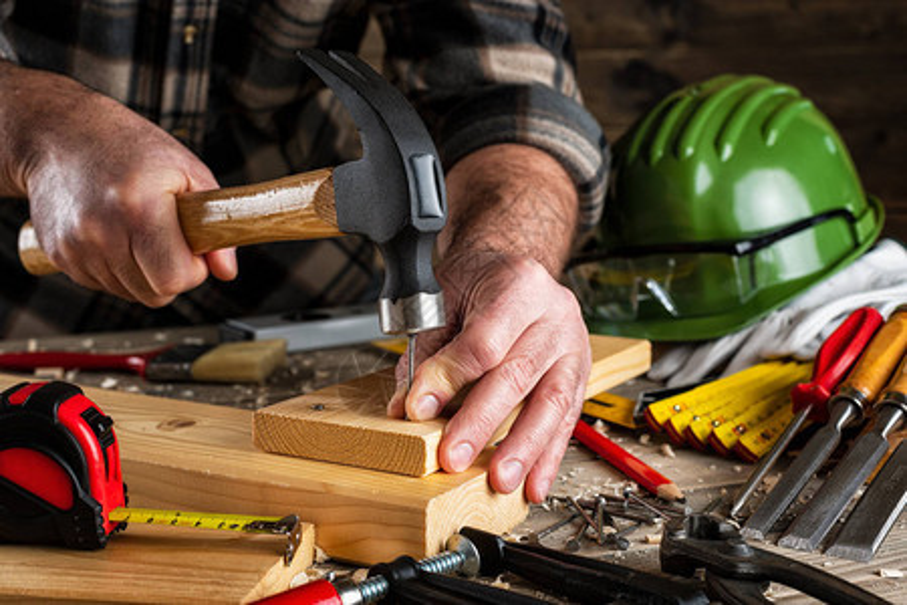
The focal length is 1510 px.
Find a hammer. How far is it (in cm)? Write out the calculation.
Location: (337, 200)
Opposite edges: (19, 236), (442, 188)
Apparent span = √((442 - 19)² + (236 - 188)²) = 426 px
Physical span ≈ 25.5 cm
Distance = focal length · physical span / apparent span = 1510 · 25.5 / 426 = 90.4 cm
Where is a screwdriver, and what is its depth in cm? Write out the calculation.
Location: (817, 388)
Opposite edges: (730, 515), (871, 307)
Apparent span = √((871 - 730)² + (515 - 307)²) = 251 px
Physical span ≈ 17.9 cm
Distance = focal length · physical span / apparent span = 1510 · 17.9 / 251 = 107.7 cm
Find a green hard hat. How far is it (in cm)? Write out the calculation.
Location: (722, 212)
Opposite edges: (585, 309), (835, 132)
Apparent span = √((835 - 585)² + (309 - 132)²) = 306 px
Physical span ≈ 27.4 cm
Distance = focal length · physical span / apparent span = 1510 · 27.4 / 306 = 135.2 cm
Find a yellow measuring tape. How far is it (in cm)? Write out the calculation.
Location: (218, 523)
Opposite edges: (111, 511), (301, 533)
Apparent span = √((301 - 111)² + (533 - 511)²) = 191 px
Physical span ≈ 10.8 cm
Distance = focal length · physical span / apparent span = 1510 · 10.8 / 191 = 85.4 cm
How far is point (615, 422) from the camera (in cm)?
109.3
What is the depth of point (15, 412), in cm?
85.0
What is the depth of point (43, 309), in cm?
151.0
